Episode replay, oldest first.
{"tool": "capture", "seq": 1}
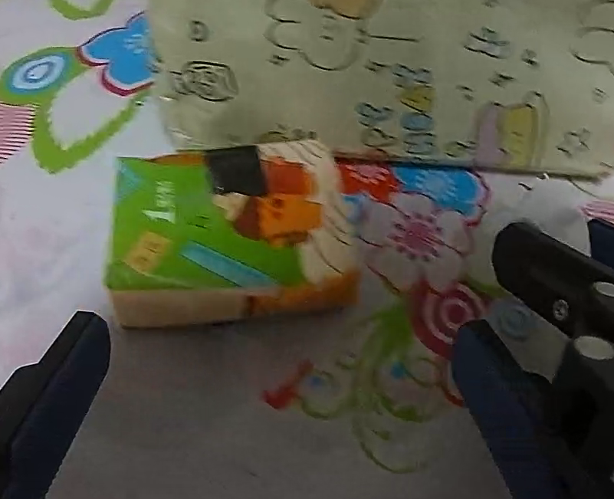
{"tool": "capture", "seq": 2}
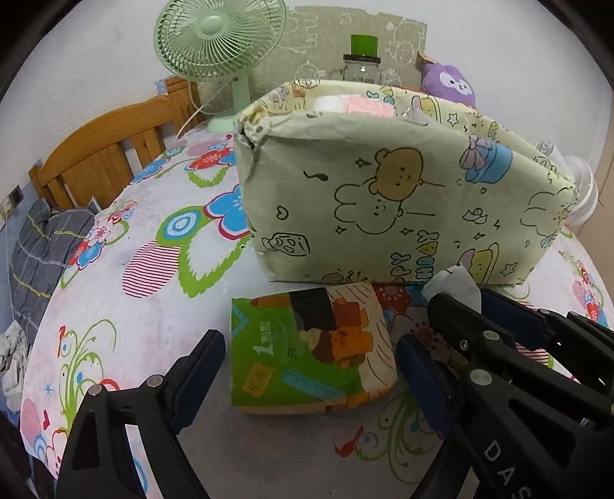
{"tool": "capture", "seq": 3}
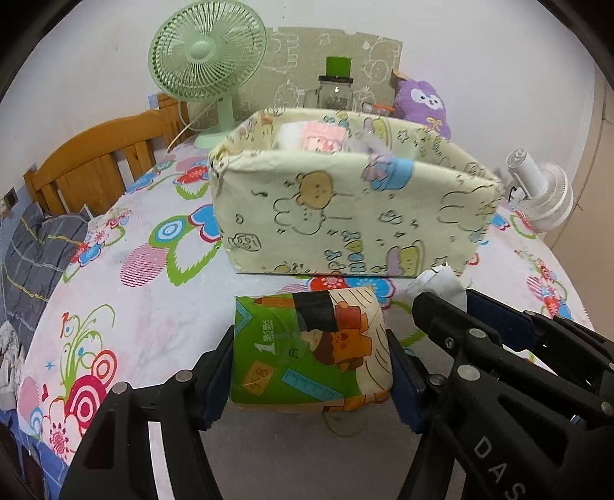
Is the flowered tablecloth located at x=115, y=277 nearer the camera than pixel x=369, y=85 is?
Yes.

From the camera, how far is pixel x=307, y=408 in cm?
8.6 cm.

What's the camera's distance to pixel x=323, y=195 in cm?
12.4 cm.

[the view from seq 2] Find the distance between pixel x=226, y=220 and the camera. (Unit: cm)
18.7 cm.

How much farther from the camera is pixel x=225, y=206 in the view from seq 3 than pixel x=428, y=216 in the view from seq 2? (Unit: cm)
3.5 cm.

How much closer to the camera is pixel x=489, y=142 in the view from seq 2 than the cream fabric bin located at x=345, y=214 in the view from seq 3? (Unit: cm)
7.1 cm.

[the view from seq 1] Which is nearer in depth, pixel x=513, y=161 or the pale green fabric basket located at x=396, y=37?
The pale green fabric basket located at x=396, y=37.

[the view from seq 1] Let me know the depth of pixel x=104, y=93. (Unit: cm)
20.1 cm.

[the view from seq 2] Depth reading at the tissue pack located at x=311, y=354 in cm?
9.3 cm.

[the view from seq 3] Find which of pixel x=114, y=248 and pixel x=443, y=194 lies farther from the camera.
Pixel x=114, y=248.

